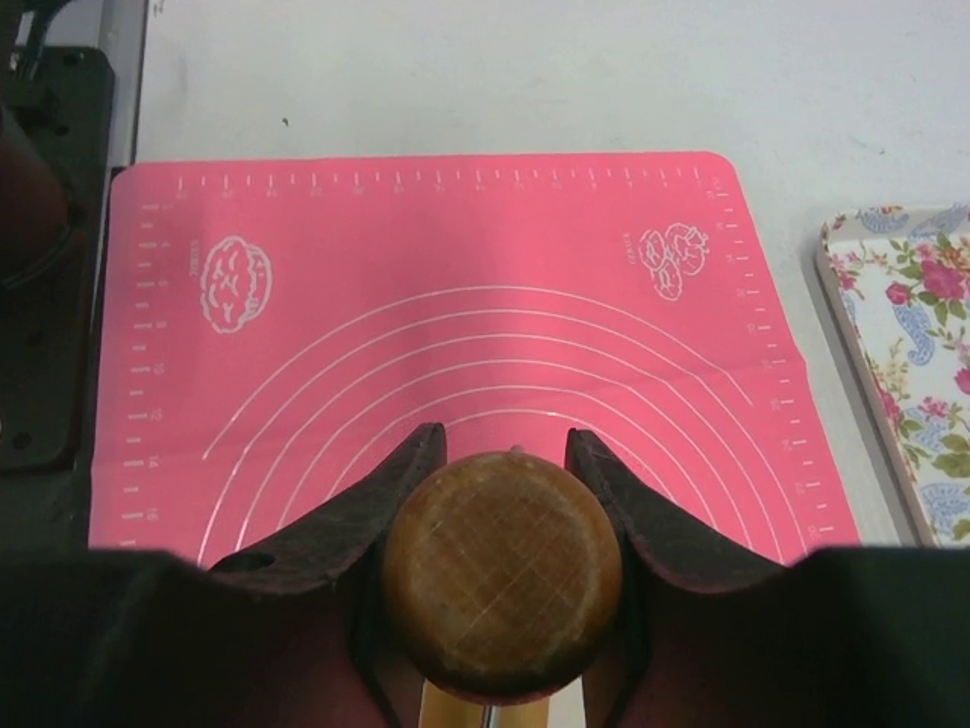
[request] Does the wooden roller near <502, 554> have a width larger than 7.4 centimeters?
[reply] No
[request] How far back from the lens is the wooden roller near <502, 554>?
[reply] Roughly 82 millimeters from the viewpoint.
